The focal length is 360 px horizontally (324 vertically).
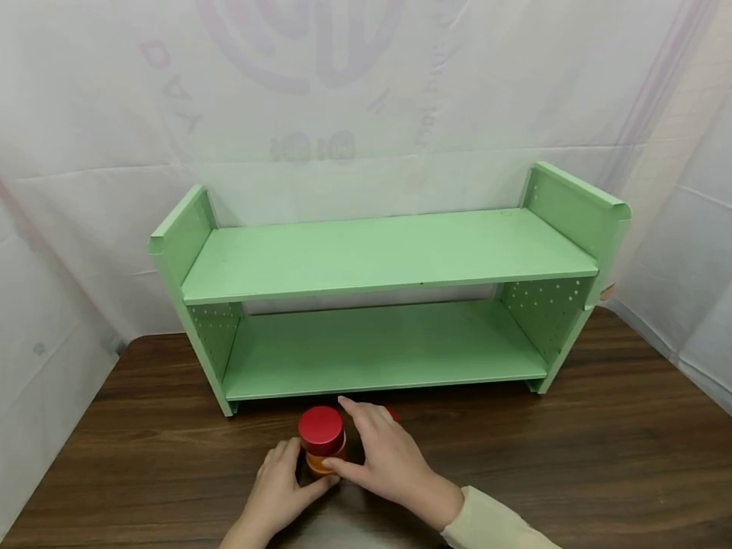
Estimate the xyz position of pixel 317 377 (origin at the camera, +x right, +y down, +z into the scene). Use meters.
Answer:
(-0.075, 0.179, 0.555)

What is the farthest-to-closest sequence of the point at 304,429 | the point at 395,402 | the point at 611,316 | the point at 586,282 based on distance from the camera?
1. the point at 611,316
2. the point at 395,402
3. the point at 586,282
4. the point at 304,429

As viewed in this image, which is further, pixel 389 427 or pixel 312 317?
pixel 312 317

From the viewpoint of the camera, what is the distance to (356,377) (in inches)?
22.02

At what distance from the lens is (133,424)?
540mm

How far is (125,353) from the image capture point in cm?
67.7

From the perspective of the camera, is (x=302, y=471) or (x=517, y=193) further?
(x=517, y=193)

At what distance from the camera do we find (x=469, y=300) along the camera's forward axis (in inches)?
28.30

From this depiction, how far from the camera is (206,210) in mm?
523

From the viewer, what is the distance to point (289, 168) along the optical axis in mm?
498

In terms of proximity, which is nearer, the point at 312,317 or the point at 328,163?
the point at 328,163

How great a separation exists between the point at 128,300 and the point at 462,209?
61.5 centimetres

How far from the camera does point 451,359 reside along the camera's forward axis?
594 mm

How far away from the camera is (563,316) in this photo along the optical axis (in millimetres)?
530

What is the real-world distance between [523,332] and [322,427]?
0.40 m

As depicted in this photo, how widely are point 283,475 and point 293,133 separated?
18.64 inches

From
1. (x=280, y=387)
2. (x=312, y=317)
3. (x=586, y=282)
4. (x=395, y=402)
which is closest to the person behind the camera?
(x=586, y=282)

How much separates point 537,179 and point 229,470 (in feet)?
2.10

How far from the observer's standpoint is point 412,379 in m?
0.56

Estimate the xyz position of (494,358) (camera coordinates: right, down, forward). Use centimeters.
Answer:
(20.5, 15.1, 59.7)

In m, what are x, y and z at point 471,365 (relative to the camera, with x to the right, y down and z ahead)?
(0.166, 0.160, 0.582)

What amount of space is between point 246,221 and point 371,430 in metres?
0.37

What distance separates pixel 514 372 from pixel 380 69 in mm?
504
